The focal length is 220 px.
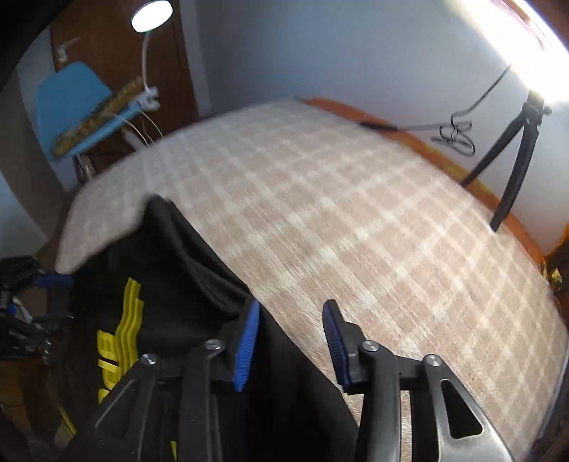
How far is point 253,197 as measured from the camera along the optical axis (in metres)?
0.248

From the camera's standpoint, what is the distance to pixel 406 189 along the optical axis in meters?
0.236

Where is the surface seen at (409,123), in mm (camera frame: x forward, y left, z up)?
(339, -248, 240)

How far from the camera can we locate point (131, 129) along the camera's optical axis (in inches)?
23.35

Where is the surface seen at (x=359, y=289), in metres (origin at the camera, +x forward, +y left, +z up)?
(0.163, -0.058, -0.036)

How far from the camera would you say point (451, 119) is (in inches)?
9.59

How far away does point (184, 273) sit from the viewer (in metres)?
0.160

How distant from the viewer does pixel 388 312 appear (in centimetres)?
14.7

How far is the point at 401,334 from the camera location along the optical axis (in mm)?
135

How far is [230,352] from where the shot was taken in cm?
7.1

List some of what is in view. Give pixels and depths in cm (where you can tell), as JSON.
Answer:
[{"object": "bed", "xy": [439, 237], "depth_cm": 18.4}, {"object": "bedspread", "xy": [356, 227], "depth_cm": 20.5}, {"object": "blue chair", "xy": [75, 103]}]

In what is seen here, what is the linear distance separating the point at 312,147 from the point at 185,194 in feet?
0.664

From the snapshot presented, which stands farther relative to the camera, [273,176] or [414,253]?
[273,176]

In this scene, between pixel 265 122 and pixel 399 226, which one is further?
pixel 265 122

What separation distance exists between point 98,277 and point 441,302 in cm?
33.9

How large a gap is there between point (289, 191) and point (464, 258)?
20.8 cm

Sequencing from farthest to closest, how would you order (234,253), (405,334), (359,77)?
(359,77), (234,253), (405,334)

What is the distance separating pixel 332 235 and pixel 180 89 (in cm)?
157.5
